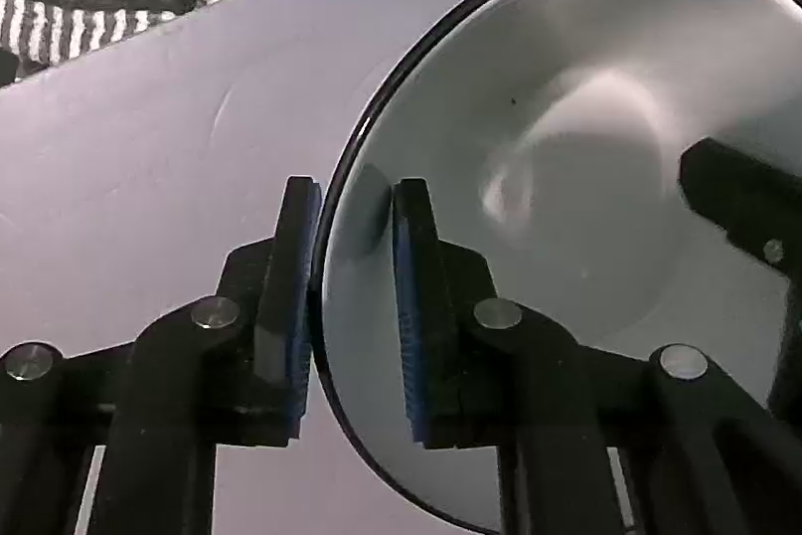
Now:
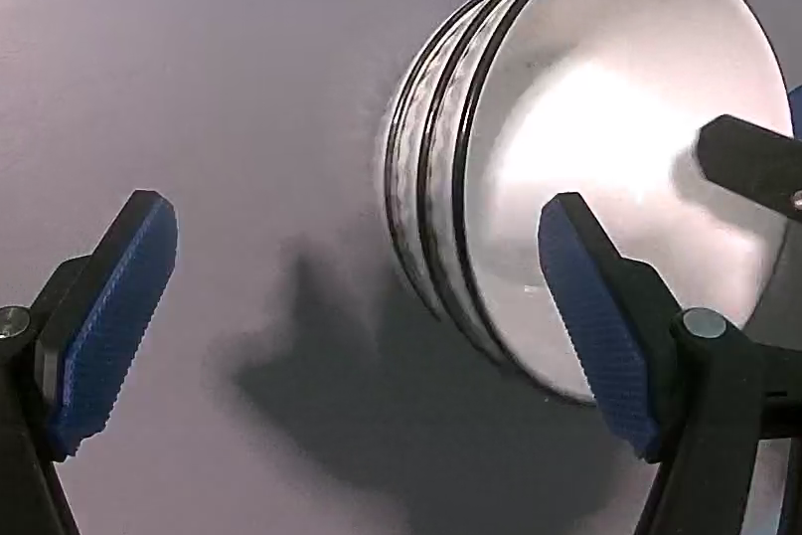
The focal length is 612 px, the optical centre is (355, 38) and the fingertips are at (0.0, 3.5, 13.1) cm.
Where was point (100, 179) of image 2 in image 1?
[100, 292]
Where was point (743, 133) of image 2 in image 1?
[722, 162]
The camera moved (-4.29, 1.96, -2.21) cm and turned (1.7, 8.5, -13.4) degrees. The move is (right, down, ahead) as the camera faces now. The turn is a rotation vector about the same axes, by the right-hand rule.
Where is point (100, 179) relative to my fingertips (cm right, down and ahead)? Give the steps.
Match in image 1: (100, 292)
Lens distortion: too large to triangulate
Depth by eye ≈ 17.9 cm
Right of the camera ≈ -8.1 cm
Down from the camera ≈ 4.5 cm
From the fingertips = (right, down, depth) - fingertips = (-8.1, 4.5, 17.9) - (0.0, 3.5, 13.1) = (-8.1, 1.0, 4.8) cm
Would closing now pinch that exact spot? no
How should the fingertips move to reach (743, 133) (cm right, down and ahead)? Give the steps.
Match in image 1: (722, 162)
Lens distortion: too large to triangulate
Depth by eye ≈ 12.8 cm
Right of the camera ≈ 9.6 cm
Down from the camera ≈ 2.4 cm
From the fingertips = (right, down, depth) - fingertips = (9.6, 2.4, 12.8) - (0.0, 3.5, 13.1) = (9.6, -1.1, -0.3) cm
Would closing now pinch that exact spot? no
